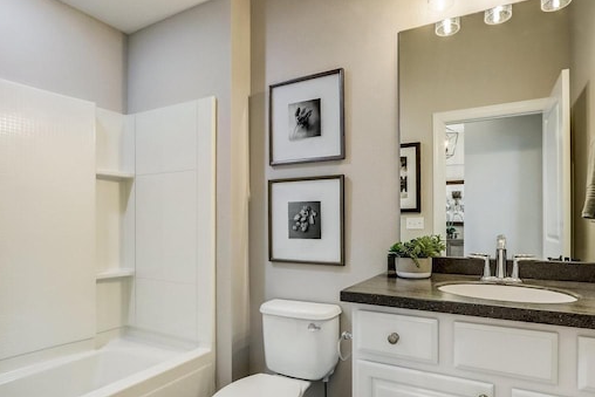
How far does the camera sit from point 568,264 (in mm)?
1389

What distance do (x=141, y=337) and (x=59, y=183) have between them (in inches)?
42.5

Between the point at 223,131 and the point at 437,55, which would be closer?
the point at 437,55

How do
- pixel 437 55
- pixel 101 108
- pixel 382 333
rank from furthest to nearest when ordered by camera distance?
pixel 101 108 → pixel 437 55 → pixel 382 333

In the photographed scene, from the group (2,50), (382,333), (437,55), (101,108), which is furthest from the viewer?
(101,108)

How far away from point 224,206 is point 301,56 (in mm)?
943

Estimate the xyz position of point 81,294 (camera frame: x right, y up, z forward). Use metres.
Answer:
(-1.25, -0.56, 2.13)

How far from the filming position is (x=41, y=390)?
73.0 inches

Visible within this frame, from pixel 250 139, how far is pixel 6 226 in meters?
1.31

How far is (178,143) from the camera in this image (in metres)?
2.25

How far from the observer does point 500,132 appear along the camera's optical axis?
157 centimetres

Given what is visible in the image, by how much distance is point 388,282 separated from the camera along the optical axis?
4.70 feet

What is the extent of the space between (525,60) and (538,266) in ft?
2.87

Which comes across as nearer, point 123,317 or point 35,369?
point 35,369

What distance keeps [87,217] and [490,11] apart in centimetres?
235

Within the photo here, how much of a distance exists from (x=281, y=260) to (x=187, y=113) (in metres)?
1.04

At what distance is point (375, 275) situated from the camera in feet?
5.69

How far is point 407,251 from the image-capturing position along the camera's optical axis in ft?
5.10

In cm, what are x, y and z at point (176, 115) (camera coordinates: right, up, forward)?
(-74, 50, 228)

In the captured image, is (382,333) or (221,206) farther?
(221,206)

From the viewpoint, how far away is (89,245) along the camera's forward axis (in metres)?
2.19

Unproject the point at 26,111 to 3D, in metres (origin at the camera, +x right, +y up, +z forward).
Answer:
(-1.40, 0.44, 1.97)

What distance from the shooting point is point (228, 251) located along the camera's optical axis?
2.04 metres
